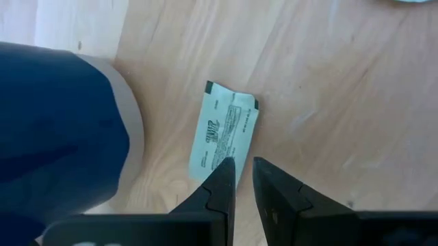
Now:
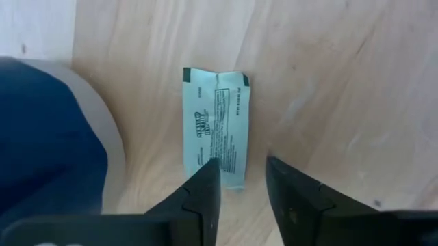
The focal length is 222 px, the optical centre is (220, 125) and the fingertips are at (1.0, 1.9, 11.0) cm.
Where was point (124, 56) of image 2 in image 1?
[157, 60]
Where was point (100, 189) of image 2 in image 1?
[118, 172]
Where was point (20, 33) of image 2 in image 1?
[79, 31]
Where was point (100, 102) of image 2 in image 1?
[132, 97]
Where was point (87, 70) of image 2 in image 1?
[126, 69]
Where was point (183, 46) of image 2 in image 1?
[207, 59]
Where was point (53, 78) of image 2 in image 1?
[98, 72]
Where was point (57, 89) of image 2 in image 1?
[101, 79]
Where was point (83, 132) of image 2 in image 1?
[113, 121]
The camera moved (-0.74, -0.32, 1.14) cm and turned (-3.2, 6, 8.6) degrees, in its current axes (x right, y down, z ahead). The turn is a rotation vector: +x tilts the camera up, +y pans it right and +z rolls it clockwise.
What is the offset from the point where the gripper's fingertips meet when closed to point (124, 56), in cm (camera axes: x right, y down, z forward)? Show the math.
In image 1: (157, 60)
Lens distortion: small
Without the rotation = (157, 60) rotated by (3.2, -6, -8.6) degrees = (119, 56)
Shift in x = 119 - 124 = -5 px, too small to triangulate
Depth by eye: about 10.9 cm
Right of the camera = (x - centre x) * depth / focal length = (124 - 220) * 10.9 / 222 = -4.7 cm
Down from the camera = (y - centre y) * depth / focal length = (56 - 125) * 10.9 / 222 = -3.4 cm
Offset = (right, down, depth) - fingertips = (-4.7, -3.4, 10.9) - (1.0, 1.9, 11.0) = (-5.7, -5.3, -0.1) cm
Between the fingers? no
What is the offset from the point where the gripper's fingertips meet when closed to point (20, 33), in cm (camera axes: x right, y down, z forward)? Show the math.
In image 1: (79, 31)
Lens distortion: small
Without the rotation = (79, 31) rotated by (3.2, -6, -8.6) degrees = (25, 34)
Shift in x = 25 - 20 = 5 px, too small to triangulate
Depth by eye: about 12.6 cm
Right of the camera: about -11.5 cm
Down from the camera: about -5.3 cm
Offset = (right, down, depth) - fingertips = (-11.5, -5.3, 12.6) - (1.0, 1.9, 11.0) = (-12.5, -7.2, 1.6) cm
Between the fingers? no
